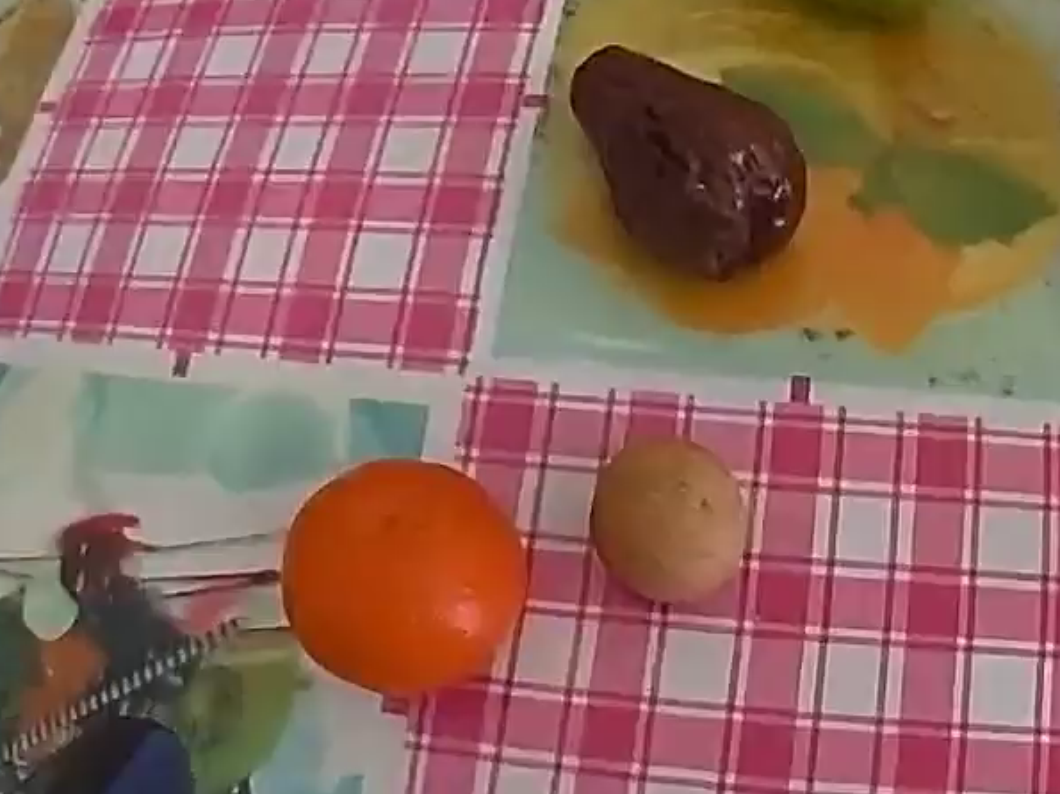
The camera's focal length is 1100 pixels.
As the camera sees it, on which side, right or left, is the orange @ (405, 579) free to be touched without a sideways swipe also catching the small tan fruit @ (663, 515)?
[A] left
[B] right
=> A
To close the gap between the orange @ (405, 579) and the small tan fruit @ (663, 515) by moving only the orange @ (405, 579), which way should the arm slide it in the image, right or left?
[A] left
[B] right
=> B
